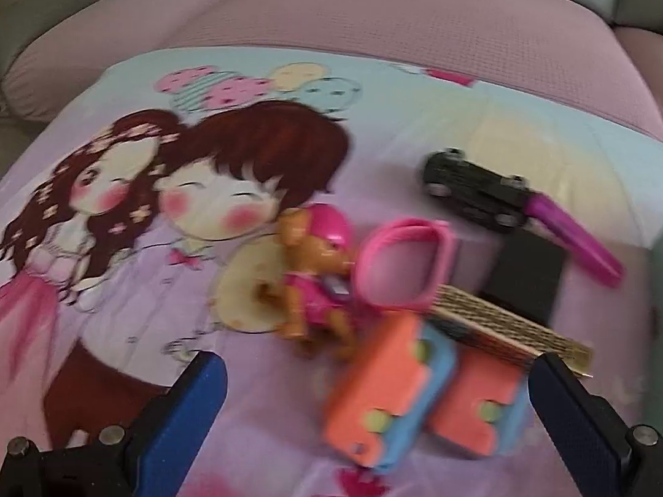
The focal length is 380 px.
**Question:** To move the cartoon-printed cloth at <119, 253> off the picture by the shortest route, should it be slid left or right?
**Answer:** left

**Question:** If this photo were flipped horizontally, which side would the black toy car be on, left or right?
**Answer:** left

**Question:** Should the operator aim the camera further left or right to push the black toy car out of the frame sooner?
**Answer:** left

